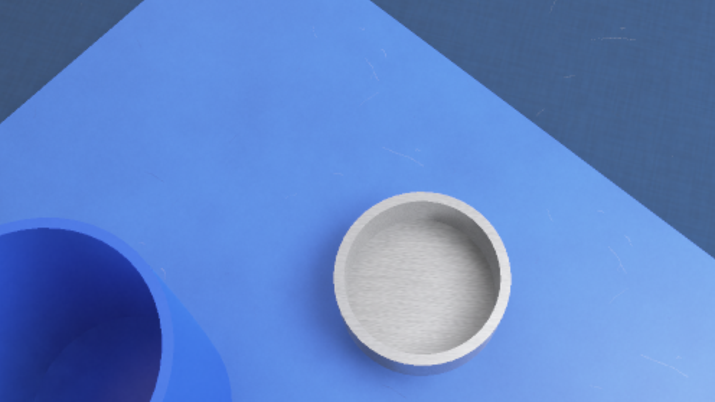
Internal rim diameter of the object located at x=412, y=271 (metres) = 0.074
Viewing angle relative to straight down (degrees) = 20
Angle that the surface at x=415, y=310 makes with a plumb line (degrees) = 90
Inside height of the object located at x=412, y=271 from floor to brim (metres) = 0.028
